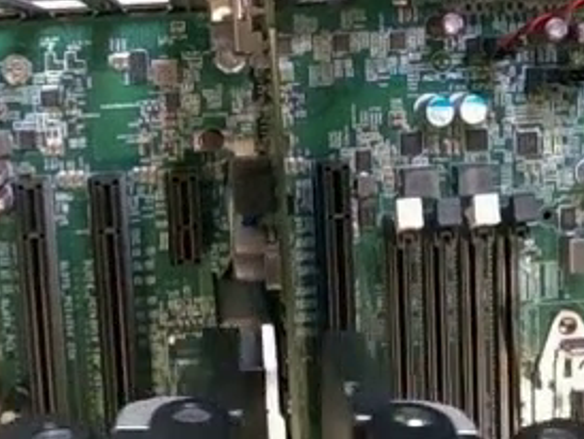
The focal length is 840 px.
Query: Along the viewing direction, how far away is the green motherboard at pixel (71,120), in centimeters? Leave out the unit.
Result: 22.5
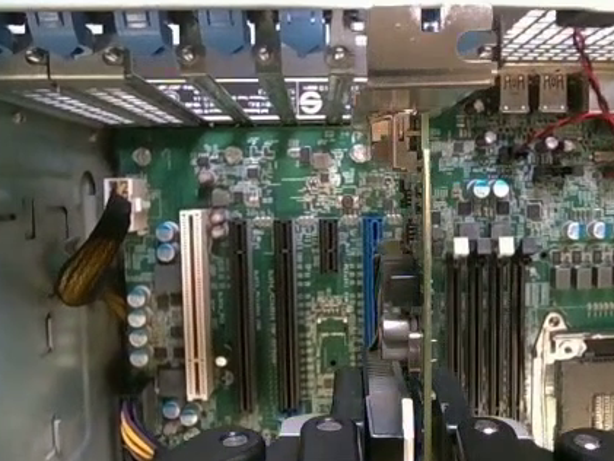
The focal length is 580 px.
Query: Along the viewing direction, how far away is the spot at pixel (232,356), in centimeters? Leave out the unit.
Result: 27.2
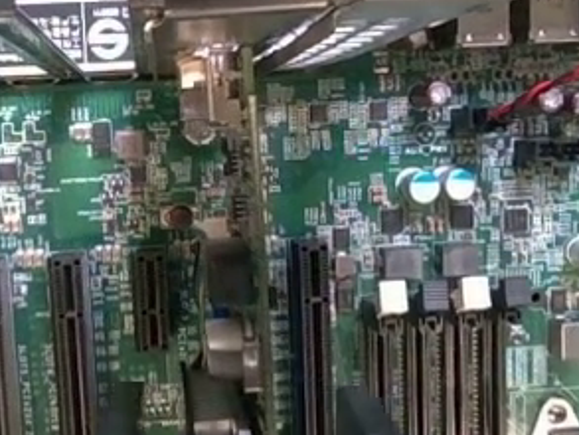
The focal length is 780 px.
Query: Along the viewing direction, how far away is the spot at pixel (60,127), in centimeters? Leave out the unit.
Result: 19.3
